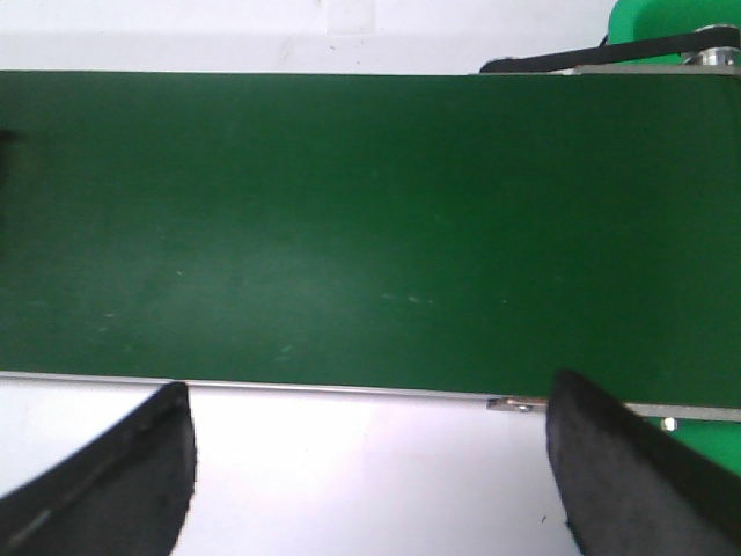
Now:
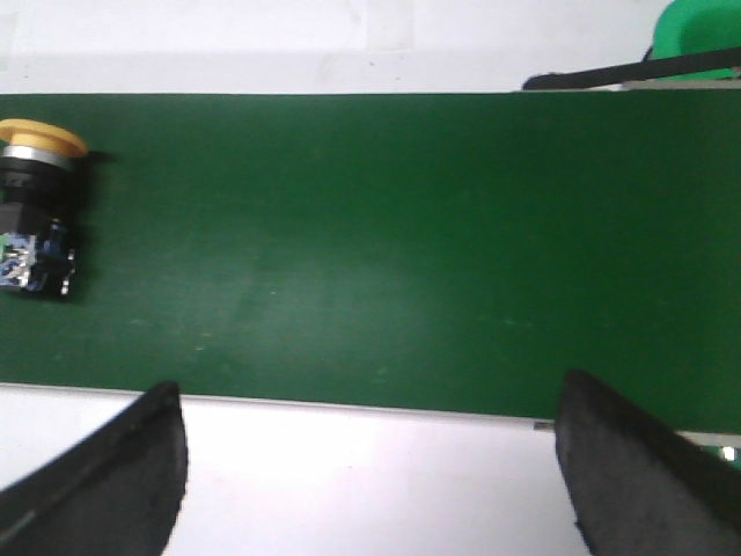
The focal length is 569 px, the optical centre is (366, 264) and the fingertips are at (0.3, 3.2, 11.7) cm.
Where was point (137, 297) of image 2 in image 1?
[40, 278]
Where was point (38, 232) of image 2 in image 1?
out of view
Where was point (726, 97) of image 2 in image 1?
[676, 82]
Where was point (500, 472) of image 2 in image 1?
[455, 452]
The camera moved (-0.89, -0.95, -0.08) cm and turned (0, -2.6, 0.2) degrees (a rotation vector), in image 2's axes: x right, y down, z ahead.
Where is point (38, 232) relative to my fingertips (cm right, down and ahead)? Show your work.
Match in image 1: out of view, so can't triangulate
Depth by eye ~ 26.7 cm
Right of the camera ~ -15.2 cm
Down from the camera ~ -1.5 cm
Offset = (right, down, depth) - fingertips = (-15.2, -1.5, 26.7) - (0.3, 3.2, 11.7) = (-15.5, -4.7, 15.0) cm
Between the fingers? no
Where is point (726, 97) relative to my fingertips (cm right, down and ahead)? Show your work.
Match in image 1: (676, 82)
Lens distortion: small
Without the rotation = (676, 82) rotated by (0, 2.6, -0.2) degrees = (710, 76)
Disparity in y = 76 - 97 = -21 px
Pixels from centre = 76 - 264 = -188 px
Depth = (focal length * move down - pixels from centre * move ahead) / disparity = (569 * (-0.95) - (-188) * (-0.08)) / (-21) = (-540.55 - 15.04) / (-21) = -555.59 / (-21) = 26.5 cm
Right of the camera ~ 16.6 cm
Down from the camera ~ -7.7 cm
Offset = (right, down, depth) - fingertips = (16.6, -7.7, 26.5) - (0.3, 3.2, 11.7) = (16.3, -10.9, 14.8) cm
Between the fingers? no
